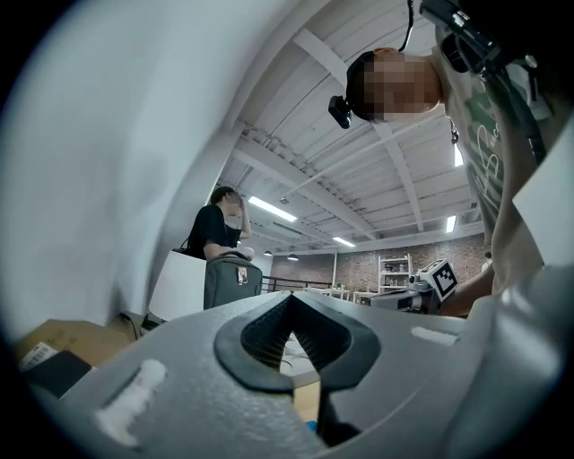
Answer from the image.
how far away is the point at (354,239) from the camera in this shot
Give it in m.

4.84 metres

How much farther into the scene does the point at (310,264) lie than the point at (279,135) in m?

3.63 metres

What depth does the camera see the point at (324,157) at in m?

2.13 metres

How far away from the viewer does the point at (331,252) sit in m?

5.21 metres

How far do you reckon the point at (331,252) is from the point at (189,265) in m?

5.36 metres

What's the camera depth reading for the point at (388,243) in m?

4.25 metres

